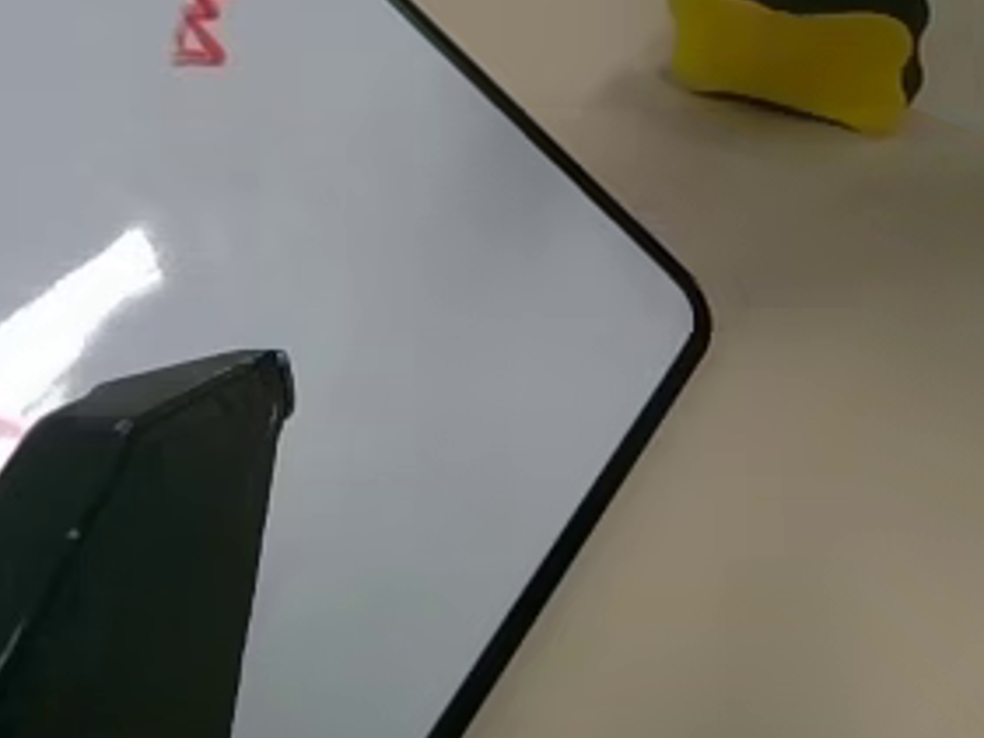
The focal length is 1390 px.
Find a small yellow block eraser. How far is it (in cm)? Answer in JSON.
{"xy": [803, 43], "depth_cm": 35.9}
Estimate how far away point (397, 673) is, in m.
0.210
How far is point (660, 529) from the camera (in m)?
0.255
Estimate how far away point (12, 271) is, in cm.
20.4
